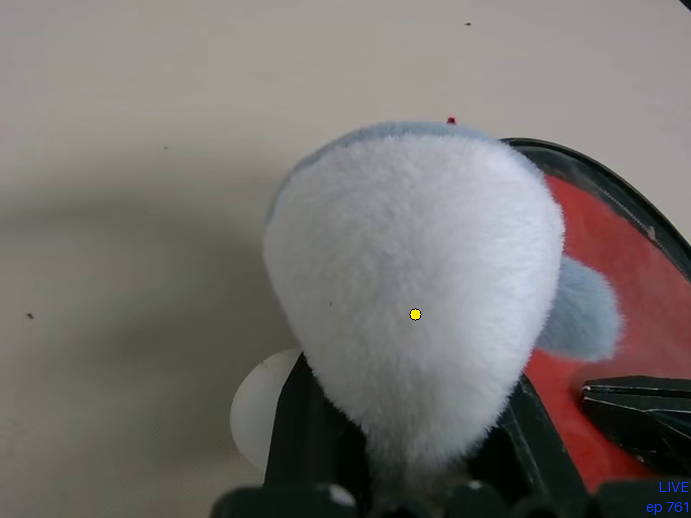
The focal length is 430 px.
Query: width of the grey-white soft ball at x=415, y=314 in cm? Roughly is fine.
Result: 5
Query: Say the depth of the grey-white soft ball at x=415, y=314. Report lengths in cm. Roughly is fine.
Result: 6
